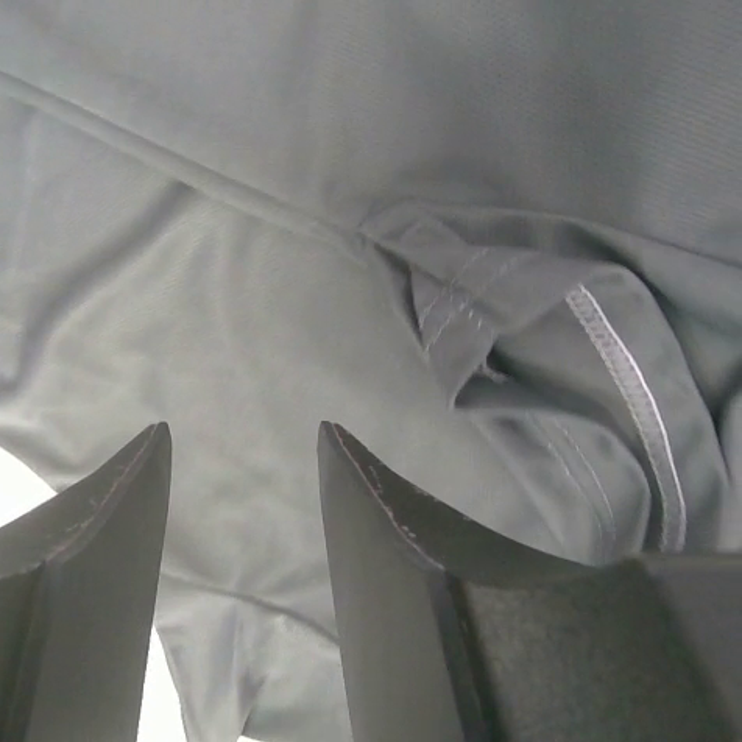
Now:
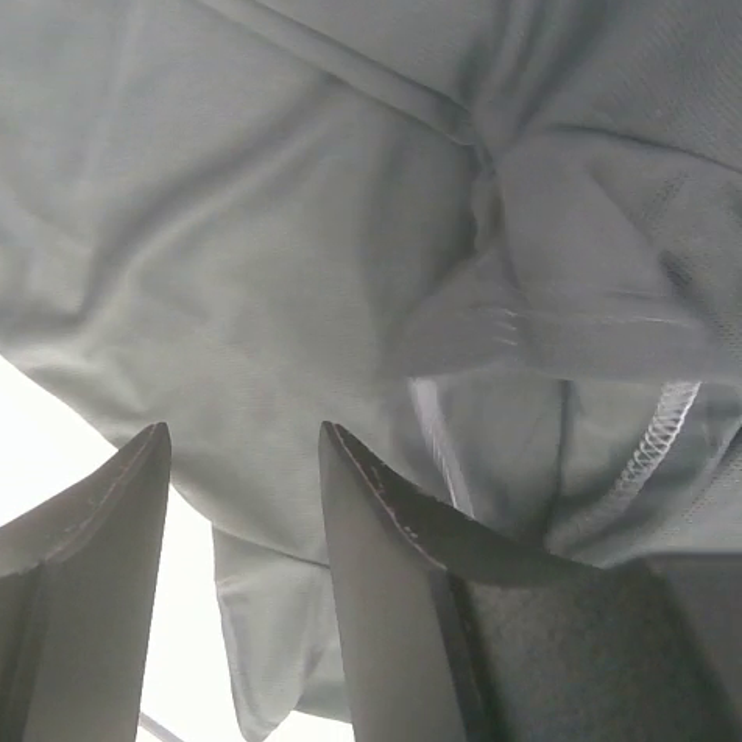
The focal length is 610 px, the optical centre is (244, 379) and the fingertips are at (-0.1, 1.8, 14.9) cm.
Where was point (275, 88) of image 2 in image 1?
[142, 193]
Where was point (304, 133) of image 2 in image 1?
[170, 228]
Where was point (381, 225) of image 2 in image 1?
[243, 301]
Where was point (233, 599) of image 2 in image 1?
[169, 631]
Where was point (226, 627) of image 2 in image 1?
[168, 657]
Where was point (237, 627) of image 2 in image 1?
[176, 657]
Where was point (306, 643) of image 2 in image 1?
[236, 672]
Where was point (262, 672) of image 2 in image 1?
[203, 700]
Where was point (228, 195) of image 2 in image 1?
[119, 279]
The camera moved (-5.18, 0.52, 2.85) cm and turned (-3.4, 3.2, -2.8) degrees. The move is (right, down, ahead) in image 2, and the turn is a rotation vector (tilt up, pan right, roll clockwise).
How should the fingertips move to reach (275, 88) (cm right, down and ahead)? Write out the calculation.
In image 1: (142, 193)
Lens distortion: small
With the camera's turn undone = (142, 193) rotated by (3.4, -3.2, 2.8) degrees = (115, 145)
Disparity in x = 115 − 275 = -160 px
Pixels from centre = 115 − 244 = -129 px
Depth = (focal length × move right − pixels from centre × move ahead) / disparity = (610 × (-5.18) − (-129) × 2.85) / (-160) = (-3159.8 − (-367.65)) / (-160) = -2792.15 / (-160) = 17.5 cm
Right of the camera = (x − centre x) × depth / focal length = (275 − 244) × 17.5 / 610 = 0.9 cm
Down from the camera = (y − centre y) × depth / focal length = (88 − 379) × 17.5 / 610 = -8.3 cm
From the fingertips = (right, down, depth) − fingertips = (0.9, -8.3, 17.5) − (-0.1, 1.8, 14.9) = (1.0, -10.1, 2.6) cm
Between the fingers? no
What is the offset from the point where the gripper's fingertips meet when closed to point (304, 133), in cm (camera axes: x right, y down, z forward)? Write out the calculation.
In image 1: (170, 228)
Lens distortion: small
With the camera's turn undone = (170, 228) rotated by (3.4, -3.2, 2.8) degrees = (142, 183)
Disparity in x = 142 − 304 = -162 px
Pixels from centre = 142 − 244 = -102 px
Depth = (focal length × move right − pixels from centre × move ahead) / disparity = (610 × (-5.18) − (-102) × 2.85) / (-162) = (-3159.8 − (-290.7)) / (-162) = -2869.1 / (-162) = 17.7 cm
Right of the camera = (x − centre x) × depth / focal length = (304 − 244) × 17.7 / 610 = 1.7 cm
Down from the camera = (y − centre y) × depth / focal length = (133 − 379) × 17.7 / 610 = -7.1 cm
From the fingertips = (right, down, depth) − fingertips = (1.7, -7.1, 17.7) − (-0.1, 1.8, 14.9) = (1.8, -8.9, 2.8) cm
Between the fingers? no
